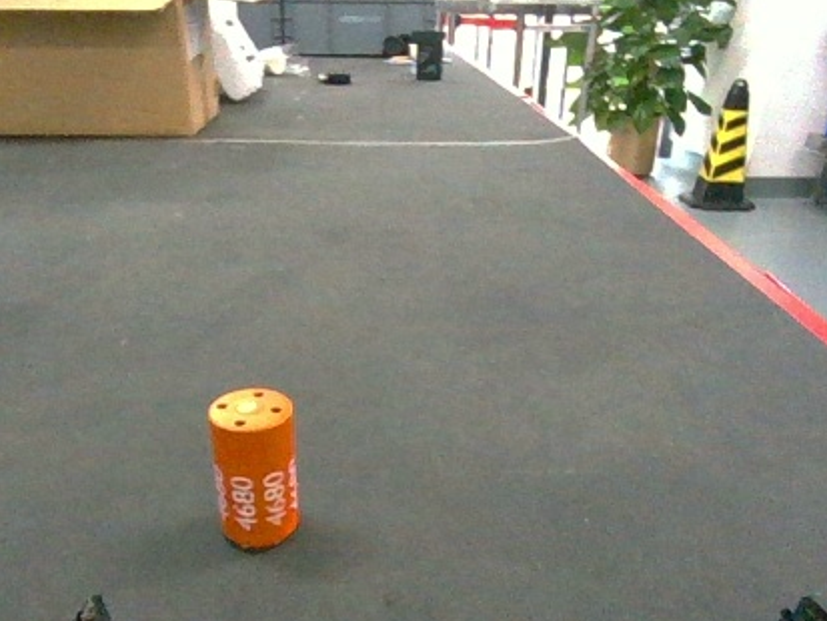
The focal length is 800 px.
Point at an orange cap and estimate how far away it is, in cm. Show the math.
Pixel: (251, 421)
Edge pixels: (248, 389), (264, 547)
Apparent span = √((264 - 248)² + (547 - 389)²) = 159 px
True span ≈ 8.6 cm
Depth = focal length × true span / apparent span = 800 × 8.6 / 159 = 43.3 cm
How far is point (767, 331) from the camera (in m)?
0.72
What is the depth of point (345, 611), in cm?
39.9
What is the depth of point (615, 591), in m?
0.41
